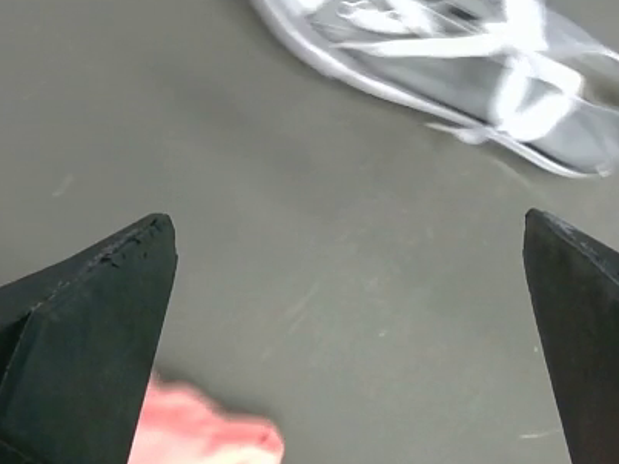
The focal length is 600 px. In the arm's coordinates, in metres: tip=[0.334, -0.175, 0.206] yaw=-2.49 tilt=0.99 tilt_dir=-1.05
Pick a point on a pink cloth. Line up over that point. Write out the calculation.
Pink cloth: at (203, 463)
Where the gripper would land: (282, 220)
Offset right in the picture ≈ -0.040 m
Offset up in the picture ≈ -0.118 m
Picture right, in the arm's axes = (cos(yaw), sin(yaw)) = (cos(-2.49), sin(-2.49)) = (-0.795, -0.606)
Picture up, in the arm's axes = (-sin(yaw), cos(yaw)) = (0.606, -0.795)
Move = offset right · picture right + offset up · picture up = -0.040 · (-0.795, -0.606) + (-0.118) · (0.606, -0.795) = (-0.040, 0.118) m
Target = tip + move = (0.334, -0.175) + (-0.040, 0.118) = (0.294, -0.057) m
Length of the move = √((-0.040)² + 0.118²) = 0.125 m
Lined up already (within 0.02 m)? 0.125 ≥ 0.02, so no
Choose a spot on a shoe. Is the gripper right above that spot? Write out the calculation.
Shoe: at (377, 3)
Where the gripper would land: (282, 220)
Offset right in the picture ≈ 0.045 m
Offset up in the picture ≈ 0.113 m
Picture right, in the arm's axes = (cos(yaw), sin(yaw)) = (cos(-2.49), sin(-2.49)) = (-0.795, -0.606)
Picture up, in the arm's axes = (-sin(yaw), cos(yaw)) = (0.606, -0.795)
Move = offset right · picture right + offset up · picture up = 0.045 · (-0.795, -0.606) + 0.113 · (0.606, -0.795) = (0.033, -0.117) m
Target = tip + move = (0.334, -0.175) + (0.033, -0.117) = (0.367, -0.292) m
Length of the move = √(0.033² + (-0.117)²) = 0.122 m
Lined up (within 0.02 m)? 0.122 ≥ 0.02, so no
